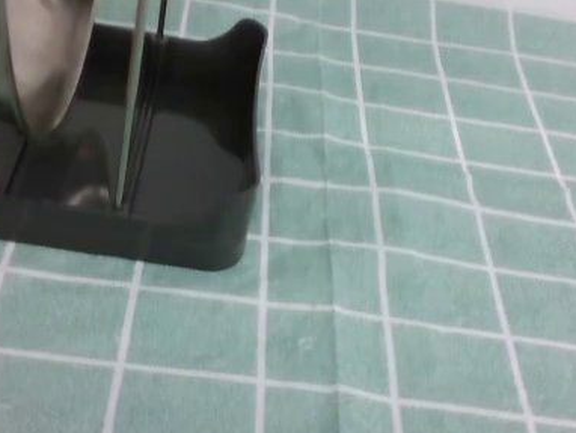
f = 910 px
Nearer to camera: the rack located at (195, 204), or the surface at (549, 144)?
The rack located at (195, 204)
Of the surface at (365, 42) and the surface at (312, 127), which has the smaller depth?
The surface at (312, 127)
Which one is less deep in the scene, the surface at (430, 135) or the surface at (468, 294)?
The surface at (468, 294)
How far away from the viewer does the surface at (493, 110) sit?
Approx. 49.4 cm
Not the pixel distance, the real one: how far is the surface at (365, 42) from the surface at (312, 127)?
Approx. 10.0 cm
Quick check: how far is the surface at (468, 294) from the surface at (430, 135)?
Approx. 11.7 cm
